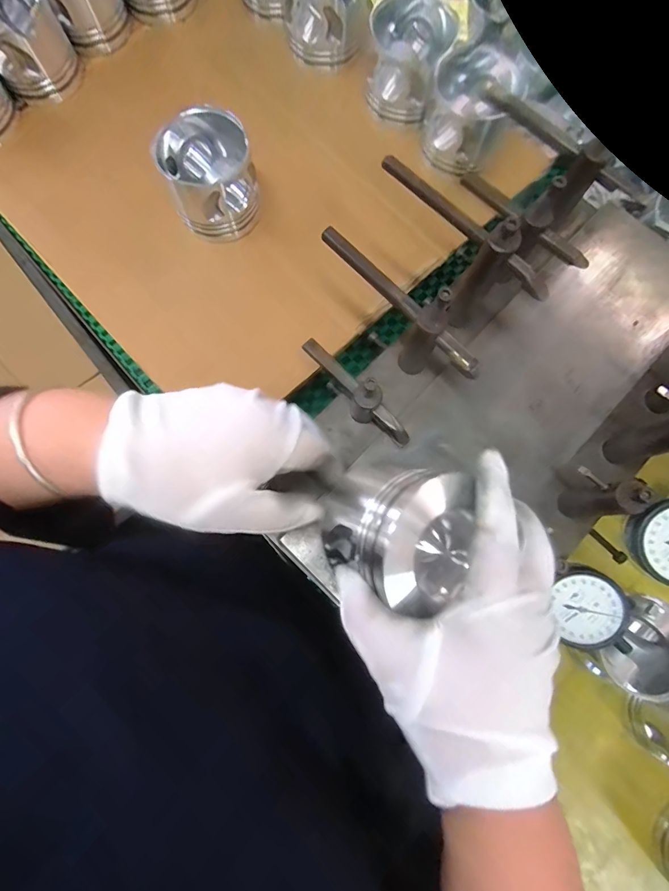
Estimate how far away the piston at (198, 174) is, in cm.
40.4
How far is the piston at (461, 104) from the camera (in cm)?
43.6
